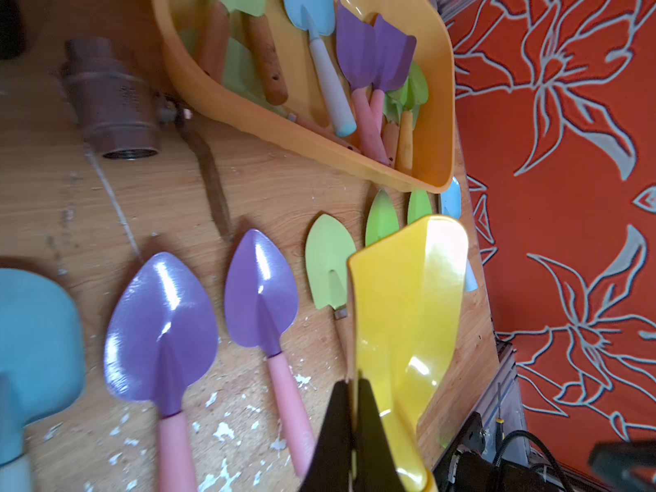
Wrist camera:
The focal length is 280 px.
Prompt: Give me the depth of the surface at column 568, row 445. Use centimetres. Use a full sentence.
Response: The camera sees the surface at column 568, row 445 at a depth of 59.6 cm.

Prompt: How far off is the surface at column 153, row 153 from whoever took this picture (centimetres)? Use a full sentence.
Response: The distance from the camera to the surface at column 153, row 153 comes out to 21.2 cm.

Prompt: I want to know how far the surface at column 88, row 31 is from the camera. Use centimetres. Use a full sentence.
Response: The surface at column 88, row 31 sits 20.8 cm from the camera.

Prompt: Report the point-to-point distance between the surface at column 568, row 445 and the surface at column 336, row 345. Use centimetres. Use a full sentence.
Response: From the surface at column 568, row 445 to the surface at column 336, row 345 it is 67.9 cm.

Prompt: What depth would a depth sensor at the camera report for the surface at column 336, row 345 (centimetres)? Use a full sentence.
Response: Looking through the camera, the surface at column 336, row 345 is about 32.7 cm away.

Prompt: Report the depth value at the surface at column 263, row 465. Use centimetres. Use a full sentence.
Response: The picture puts the surface at column 263, row 465 at a depth of 26.9 cm.

